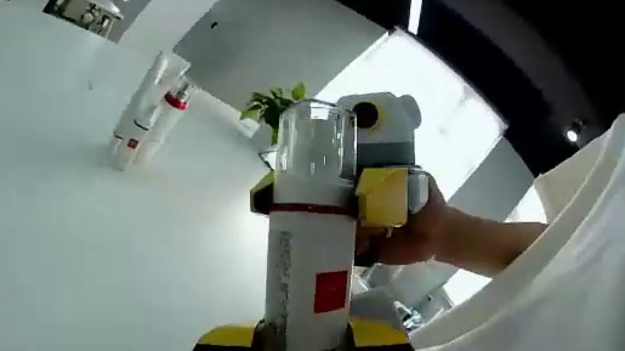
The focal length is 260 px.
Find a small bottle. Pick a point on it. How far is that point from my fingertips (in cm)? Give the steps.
Where the fingertips would meet: pixel (296, 301), depth ≈ 12.4 cm
Small bottle: pixel (311, 236), depth ≈ 9.2 cm
Ahead = object depth − fingertip depth = 9.2 − 12.4 = -3.2 cm
Right of the fingertips ≈ 0.6 cm
Down from the fingertips ≈ -3.8 cm
Straight-line distance = √(ahead² + right² + down²) = √((-3.2)² + 0.6² + (-3.8)²) = 5.0 cm
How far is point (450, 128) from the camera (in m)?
2.317
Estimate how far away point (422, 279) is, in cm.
205.4
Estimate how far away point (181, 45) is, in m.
2.829
